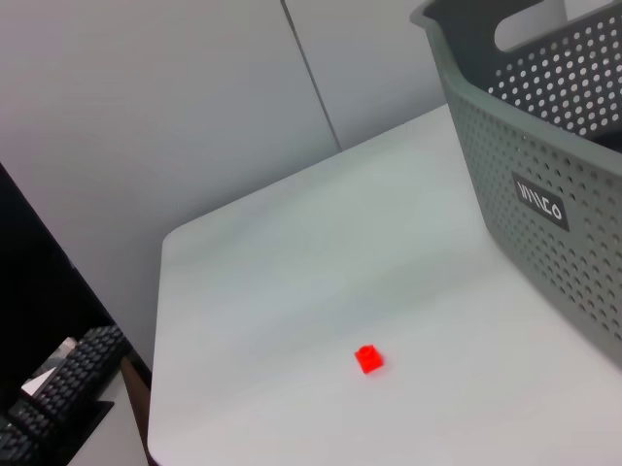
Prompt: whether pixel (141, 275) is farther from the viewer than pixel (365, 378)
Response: yes

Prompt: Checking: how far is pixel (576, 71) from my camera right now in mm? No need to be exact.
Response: ~512 millimetres

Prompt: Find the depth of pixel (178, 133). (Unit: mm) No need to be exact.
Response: ~777 millimetres

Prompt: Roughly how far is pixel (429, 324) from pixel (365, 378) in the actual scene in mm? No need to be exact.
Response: ~66 millimetres

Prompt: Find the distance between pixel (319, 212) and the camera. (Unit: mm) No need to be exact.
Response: ~690 millimetres

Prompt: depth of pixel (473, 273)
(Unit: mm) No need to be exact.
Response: ~489 millimetres

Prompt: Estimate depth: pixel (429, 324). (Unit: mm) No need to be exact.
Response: ~458 millimetres

